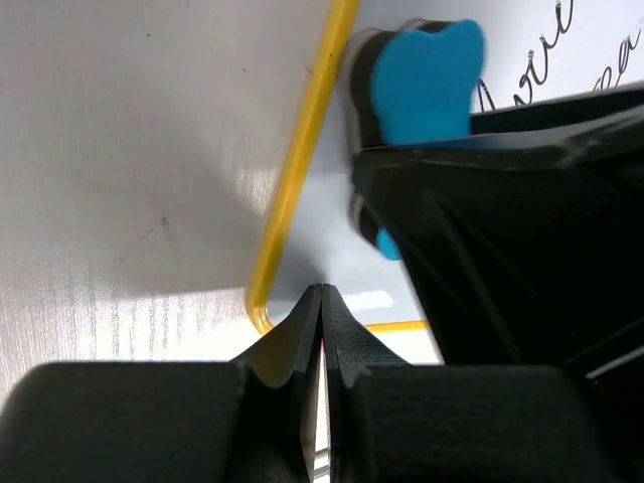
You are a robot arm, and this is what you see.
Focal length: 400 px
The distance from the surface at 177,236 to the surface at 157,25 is 5.5 cm.
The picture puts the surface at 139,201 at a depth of 10.7 cm.
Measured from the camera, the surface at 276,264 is 14.0 cm away.
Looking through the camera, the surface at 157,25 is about 9.1 cm away.
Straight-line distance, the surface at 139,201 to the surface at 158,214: 0.6 cm.
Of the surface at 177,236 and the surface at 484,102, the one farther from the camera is the surface at 484,102.
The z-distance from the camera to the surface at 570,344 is 7.5 cm.
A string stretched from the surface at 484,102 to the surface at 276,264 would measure 10.2 cm.
